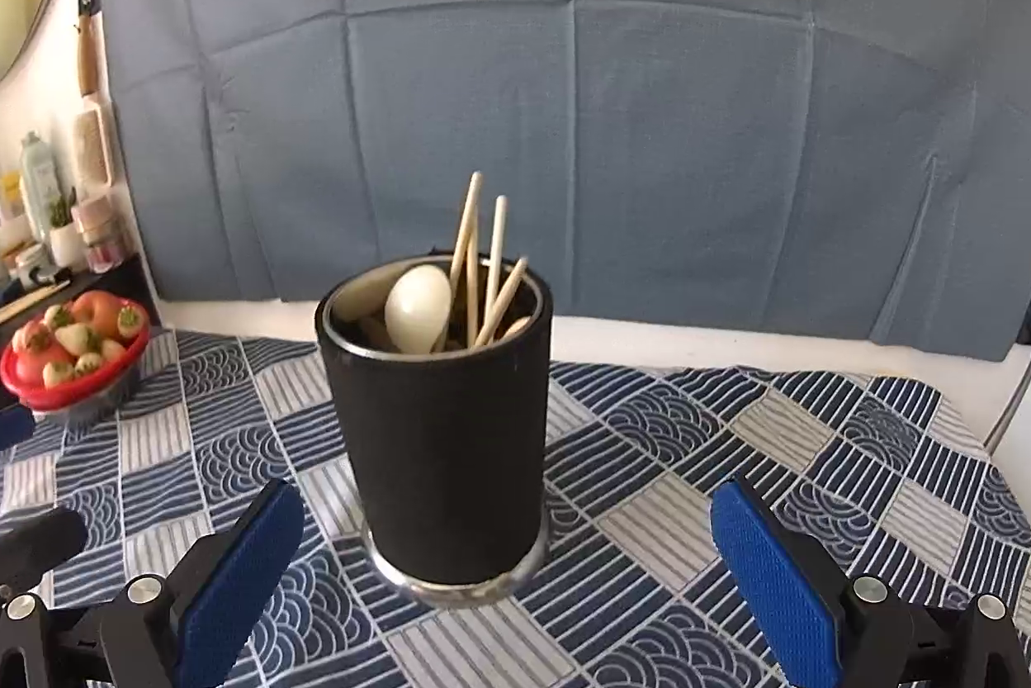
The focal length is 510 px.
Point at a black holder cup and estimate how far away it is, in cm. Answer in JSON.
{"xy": [444, 433], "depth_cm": 19.8}
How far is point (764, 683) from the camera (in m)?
0.195
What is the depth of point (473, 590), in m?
0.255
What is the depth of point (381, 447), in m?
0.208
